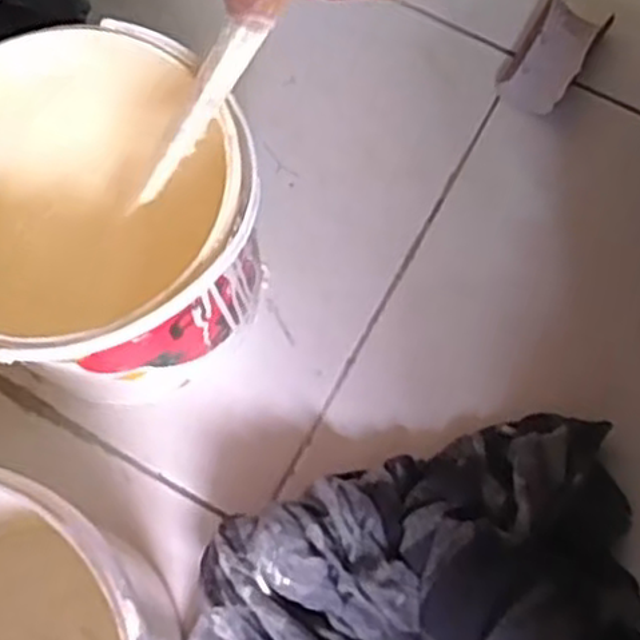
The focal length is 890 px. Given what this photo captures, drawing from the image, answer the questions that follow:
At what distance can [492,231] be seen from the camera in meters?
0.623

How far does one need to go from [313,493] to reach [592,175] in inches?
11.93

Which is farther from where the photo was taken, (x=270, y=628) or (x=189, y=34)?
(x=189, y=34)

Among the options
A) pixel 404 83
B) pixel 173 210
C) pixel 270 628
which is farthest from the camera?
pixel 404 83

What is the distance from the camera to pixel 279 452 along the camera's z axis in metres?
0.589

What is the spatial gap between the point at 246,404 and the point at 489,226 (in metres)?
0.209

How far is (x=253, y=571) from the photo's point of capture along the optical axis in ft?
1.675

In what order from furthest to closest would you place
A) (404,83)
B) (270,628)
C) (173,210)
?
(404,83) > (173,210) > (270,628)

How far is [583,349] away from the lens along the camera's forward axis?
598mm

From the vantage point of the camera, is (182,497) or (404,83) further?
(404,83)

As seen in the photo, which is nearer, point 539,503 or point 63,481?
point 539,503

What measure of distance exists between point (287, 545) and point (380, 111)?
0.315 m

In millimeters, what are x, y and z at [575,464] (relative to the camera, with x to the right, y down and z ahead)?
(154, 86, 538)

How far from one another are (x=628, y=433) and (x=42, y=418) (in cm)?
38.3

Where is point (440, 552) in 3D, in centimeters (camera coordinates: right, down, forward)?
(6.8, 12.9, 51.2)

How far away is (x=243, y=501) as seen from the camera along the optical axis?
0.583m

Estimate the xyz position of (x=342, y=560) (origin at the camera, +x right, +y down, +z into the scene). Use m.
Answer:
(0.014, 0.132, 0.515)

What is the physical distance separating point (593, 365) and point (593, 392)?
18mm

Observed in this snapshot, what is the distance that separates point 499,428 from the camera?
569mm

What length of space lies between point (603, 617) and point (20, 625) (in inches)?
13.37

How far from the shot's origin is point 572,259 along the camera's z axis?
61.7cm

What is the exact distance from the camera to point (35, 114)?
51.3cm

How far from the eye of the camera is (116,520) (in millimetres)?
582
